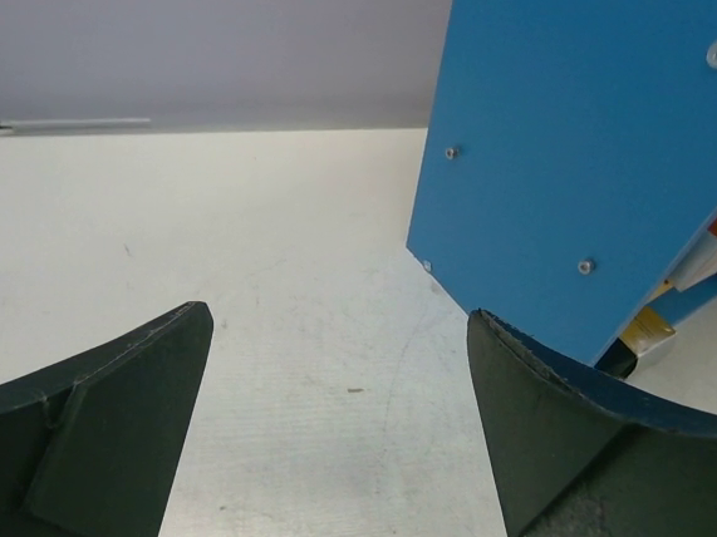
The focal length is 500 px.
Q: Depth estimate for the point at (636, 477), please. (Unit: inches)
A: about 2.5 inches
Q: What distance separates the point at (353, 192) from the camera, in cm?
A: about 53.9 centimetres
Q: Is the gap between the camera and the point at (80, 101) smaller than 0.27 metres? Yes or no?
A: no
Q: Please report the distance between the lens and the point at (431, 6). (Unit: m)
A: about 0.562 metres
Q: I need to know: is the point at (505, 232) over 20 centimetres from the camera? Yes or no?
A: yes
